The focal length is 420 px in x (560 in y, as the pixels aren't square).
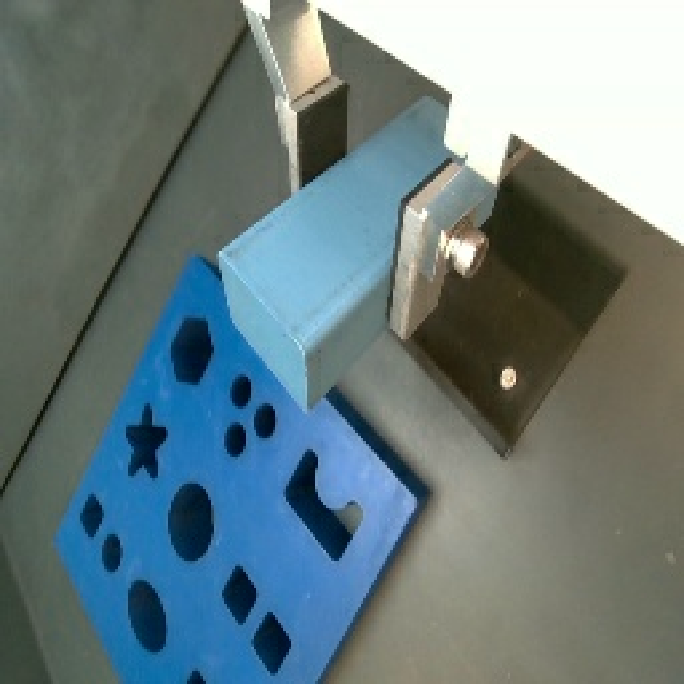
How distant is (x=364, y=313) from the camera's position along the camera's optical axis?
0.130 meters

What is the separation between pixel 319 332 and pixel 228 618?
0.232 m

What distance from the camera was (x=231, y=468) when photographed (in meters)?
0.301

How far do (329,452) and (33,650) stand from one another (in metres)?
0.373

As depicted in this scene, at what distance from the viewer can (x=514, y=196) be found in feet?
0.864

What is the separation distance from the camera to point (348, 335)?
0.421 ft

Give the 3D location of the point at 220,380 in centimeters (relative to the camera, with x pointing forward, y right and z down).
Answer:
(31.4, -8.5, 2.0)

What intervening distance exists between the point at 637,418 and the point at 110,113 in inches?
18.41

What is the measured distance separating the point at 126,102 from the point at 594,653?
0.495 metres

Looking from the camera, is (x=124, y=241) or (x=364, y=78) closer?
(x=364, y=78)

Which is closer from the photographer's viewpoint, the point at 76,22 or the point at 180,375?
the point at 180,375

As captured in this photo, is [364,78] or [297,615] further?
[364,78]

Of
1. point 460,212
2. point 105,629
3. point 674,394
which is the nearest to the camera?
point 460,212

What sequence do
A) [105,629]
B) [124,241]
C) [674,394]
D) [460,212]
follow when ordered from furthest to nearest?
[124,241]
[105,629]
[674,394]
[460,212]

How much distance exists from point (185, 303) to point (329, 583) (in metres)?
0.195

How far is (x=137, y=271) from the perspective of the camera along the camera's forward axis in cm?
43.1

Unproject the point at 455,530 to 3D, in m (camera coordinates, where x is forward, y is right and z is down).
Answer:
(0.285, 0.083, 0.095)

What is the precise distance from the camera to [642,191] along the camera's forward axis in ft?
0.199

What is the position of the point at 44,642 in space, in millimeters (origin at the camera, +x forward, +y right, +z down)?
(417, -291, 225)

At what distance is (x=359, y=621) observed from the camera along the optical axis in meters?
0.302

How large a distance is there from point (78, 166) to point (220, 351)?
22.5cm

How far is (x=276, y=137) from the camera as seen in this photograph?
38.3cm

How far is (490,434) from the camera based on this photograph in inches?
8.75
